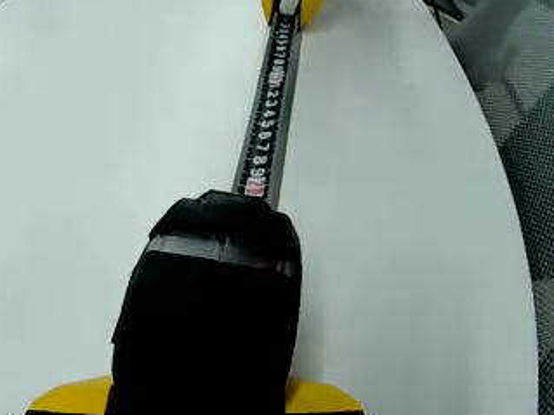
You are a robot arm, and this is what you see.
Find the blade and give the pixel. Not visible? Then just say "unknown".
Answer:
(266, 110)
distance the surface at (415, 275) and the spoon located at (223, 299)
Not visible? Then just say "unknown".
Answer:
unknown
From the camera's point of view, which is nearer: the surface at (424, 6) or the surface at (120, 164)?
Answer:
the surface at (120, 164)
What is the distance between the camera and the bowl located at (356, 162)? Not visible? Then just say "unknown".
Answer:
unknown
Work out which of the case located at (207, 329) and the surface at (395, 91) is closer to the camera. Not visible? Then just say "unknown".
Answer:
the case located at (207, 329)
